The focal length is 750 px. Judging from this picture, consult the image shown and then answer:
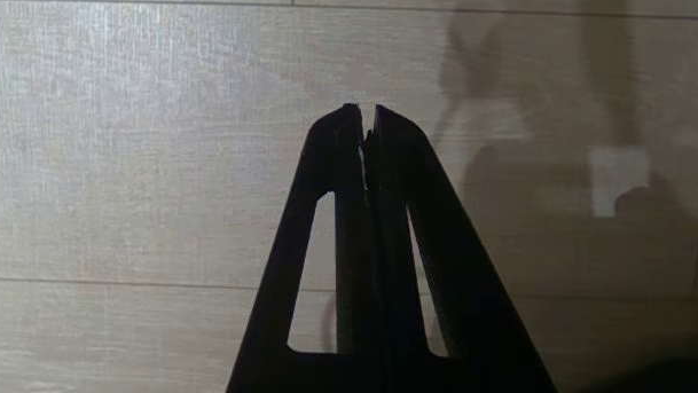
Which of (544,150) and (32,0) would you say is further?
(544,150)

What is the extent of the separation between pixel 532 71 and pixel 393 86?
0.298 feet

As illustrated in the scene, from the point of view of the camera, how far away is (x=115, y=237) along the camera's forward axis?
51.3cm

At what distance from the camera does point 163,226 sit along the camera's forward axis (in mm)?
512

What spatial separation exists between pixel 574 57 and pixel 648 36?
0.158 ft

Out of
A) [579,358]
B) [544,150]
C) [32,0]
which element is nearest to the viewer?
[32,0]

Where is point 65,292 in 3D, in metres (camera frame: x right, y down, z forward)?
(-0.201, 0.068, 0.523)

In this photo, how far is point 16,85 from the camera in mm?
480

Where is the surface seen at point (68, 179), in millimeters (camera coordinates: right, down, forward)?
(-192, -12, 500)

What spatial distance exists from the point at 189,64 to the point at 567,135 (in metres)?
0.256

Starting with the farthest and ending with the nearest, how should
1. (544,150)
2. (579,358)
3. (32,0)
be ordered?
(579,358) → (544,150) → (32,0)

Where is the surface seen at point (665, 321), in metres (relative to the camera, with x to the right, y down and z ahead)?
(0.223, 0.088, 0.548)

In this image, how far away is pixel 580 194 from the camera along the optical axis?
520 mm

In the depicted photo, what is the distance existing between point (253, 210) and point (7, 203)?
0.561ft

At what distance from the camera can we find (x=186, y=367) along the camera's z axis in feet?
1.779

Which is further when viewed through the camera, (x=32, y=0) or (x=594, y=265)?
(x=594, y=265)

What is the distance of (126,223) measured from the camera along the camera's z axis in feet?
1.675

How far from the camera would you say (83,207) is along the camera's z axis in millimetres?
506

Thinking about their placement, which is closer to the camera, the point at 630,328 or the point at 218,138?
the point at 218,138

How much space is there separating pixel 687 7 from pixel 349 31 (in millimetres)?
217

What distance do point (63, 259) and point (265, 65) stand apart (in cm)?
19.8

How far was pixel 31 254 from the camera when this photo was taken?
51.4 cm

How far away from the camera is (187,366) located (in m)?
0.542
